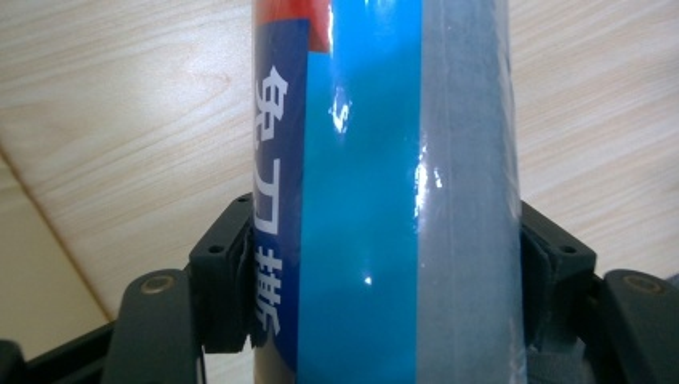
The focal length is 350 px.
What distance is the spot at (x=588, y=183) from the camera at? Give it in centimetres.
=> 23.5 cm.
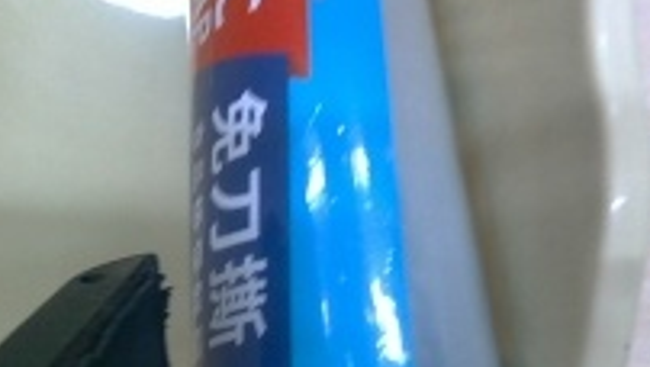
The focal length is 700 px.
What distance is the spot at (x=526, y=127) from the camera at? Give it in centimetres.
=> 13.4 cm.
